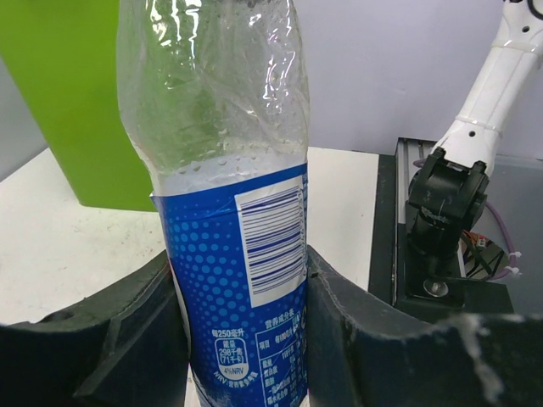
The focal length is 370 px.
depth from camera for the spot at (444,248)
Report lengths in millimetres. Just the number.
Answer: 497
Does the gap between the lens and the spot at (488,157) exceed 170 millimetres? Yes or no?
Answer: yes
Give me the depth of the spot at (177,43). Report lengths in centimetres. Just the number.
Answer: 8.9
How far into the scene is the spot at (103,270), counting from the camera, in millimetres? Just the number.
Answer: 514
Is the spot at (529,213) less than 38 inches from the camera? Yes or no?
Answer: yes
